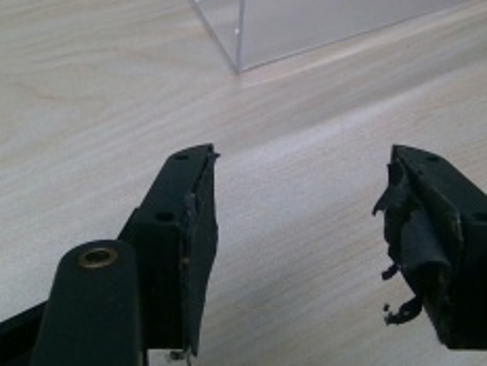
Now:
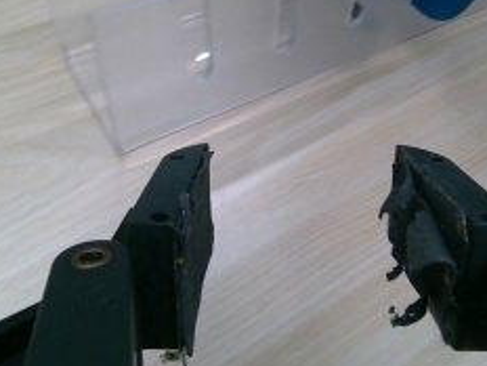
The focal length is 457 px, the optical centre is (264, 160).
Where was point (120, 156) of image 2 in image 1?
[236, 75]
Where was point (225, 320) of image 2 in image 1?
[351, 246]
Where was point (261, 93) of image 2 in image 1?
[381, 23]
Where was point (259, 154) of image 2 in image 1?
[379, 85]
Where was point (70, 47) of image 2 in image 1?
out of view
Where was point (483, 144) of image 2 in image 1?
out of view
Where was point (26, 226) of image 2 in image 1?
[145, 134]
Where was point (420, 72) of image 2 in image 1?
out of view
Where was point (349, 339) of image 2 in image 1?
hidden
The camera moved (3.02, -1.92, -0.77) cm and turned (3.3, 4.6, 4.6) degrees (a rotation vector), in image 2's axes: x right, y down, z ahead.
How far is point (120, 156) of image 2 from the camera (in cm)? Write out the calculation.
Same point in image 1: (236, 75)
Lens distortion: small
With the camera's turn undone = (236, 75) rotated by (-3.3, -4.6, -4.6) degrees = (194, 105)
Shift in x = 194 - 120 = 74 px
Pixels from centre = 194 - 264 = -70 px
Depth = (focal length * move right - pixels from centre * move ahead) / shift = (457 * 3.02 - (-70) * (-0.77)) / 74 = (1380.14 - 53.9) / 74 = 1326.24 / 74 = 17.9 cm
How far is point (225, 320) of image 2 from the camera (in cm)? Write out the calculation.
Same point in image 1: (351, 246)
Lens distortion: small
With the camera's turn undone = (351, 246) rotated by (-3.3, -4.6, -4.6) degrees = (322, 266)
Shift in x = 322 - 225 = 97 px
Pixels from centre = 322 - 264 = 58 px
Depth = (focal length * move right - pixels from centre * move ahead) / shift = (457 * 3.02 - 58 * (-0.77)) / 97 = (1380.14 - (-44.66)) / 97 = 1424.8 / 97 = 14.7 cm
